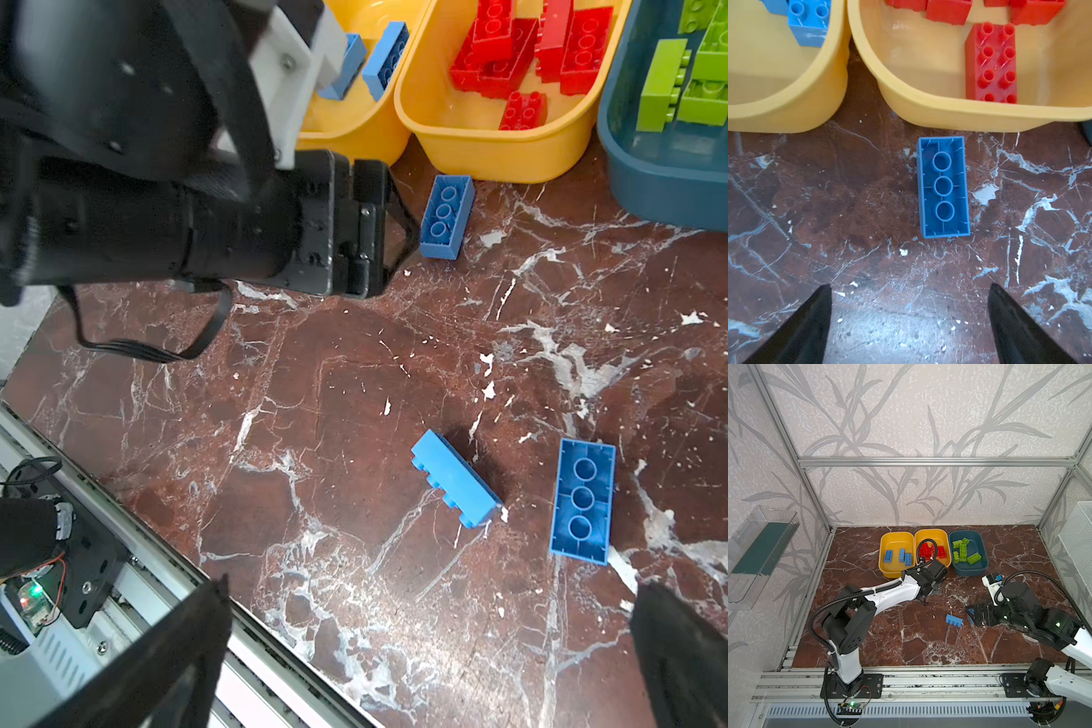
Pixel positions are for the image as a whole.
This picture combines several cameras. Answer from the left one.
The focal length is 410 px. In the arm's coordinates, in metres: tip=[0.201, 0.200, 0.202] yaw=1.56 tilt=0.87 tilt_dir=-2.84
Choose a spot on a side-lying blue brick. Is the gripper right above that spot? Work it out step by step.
Side-lying blue brick: at (456, 480)
Where the gripper would land: (525, 552)
Error right in the image ≈ -0.035 m
Error up in the image ≈ 0.042 m
Image right, in the arm's axes = (cos(yaw), sin(yaw)) = (cos(1.56), sin(1.56)) = (0.011, 1.000)
Image up, in the arm's axes = (-sin(yaw), cos(yaw)) = (-1.000, 0.011)
Move = error right × image right + error up × image up = -0.035 × (0.011, 1.000) + 0.042 × (-1.000, 0.011) = (-0.042, -0.035) m
Goal = tip + move = (0.201, 0.200) + (-0.042, -0.035) = (0.159, 0.165) m
Distance to move = √((-0.042)² + (-0.035)²) = 0.055 m
Lined up (within 0.02 m)? 0.055 ≥ 0.02, so no
